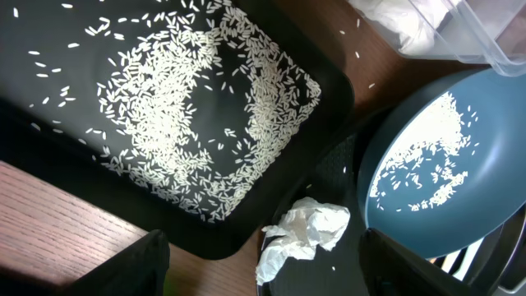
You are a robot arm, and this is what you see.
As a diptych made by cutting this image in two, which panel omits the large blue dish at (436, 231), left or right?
left
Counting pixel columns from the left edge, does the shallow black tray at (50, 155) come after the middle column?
no
